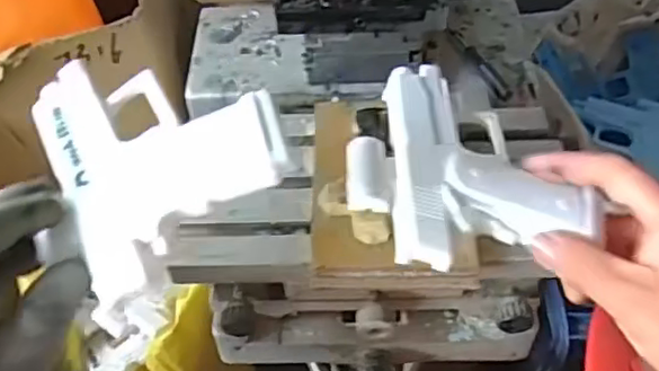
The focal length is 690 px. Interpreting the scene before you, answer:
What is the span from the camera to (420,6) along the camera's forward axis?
1.539ft

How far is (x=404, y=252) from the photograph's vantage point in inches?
13.31

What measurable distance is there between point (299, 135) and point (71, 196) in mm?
165

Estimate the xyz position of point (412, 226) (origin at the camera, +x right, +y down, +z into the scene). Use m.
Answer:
(0.041, 0.020, 0.339)

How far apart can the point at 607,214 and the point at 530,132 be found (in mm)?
101

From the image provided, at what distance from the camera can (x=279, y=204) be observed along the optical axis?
1.353ft

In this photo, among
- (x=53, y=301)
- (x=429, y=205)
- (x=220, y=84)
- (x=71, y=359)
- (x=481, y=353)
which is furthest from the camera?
(x=71, y=359)

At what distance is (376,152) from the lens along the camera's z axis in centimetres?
37.5

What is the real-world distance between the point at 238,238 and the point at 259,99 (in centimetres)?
12.2

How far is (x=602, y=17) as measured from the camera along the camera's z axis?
33.35 inches

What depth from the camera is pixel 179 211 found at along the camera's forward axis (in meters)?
0.306

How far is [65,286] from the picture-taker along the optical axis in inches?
11.89

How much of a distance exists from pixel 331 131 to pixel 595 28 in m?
0.549

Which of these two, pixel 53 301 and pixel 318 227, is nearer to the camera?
pixel 53 301

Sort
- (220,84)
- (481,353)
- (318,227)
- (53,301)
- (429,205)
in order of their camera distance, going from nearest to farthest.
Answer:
1. (53,301)
2. (429,205)
3. (318,227)
4. (481,353)
5. (220,84)

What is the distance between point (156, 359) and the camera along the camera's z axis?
28.86 inches

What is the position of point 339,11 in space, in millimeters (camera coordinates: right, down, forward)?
(7, -117, 467)

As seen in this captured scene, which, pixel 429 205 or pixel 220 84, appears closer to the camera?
pixel 429 205

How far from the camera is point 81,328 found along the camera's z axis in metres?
0.805

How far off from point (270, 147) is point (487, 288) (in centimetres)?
18.2

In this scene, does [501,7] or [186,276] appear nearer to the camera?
[186,276]

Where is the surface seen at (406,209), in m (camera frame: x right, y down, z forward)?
(0.038, 0.012, 0.347)

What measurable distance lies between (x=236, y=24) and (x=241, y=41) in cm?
2.4
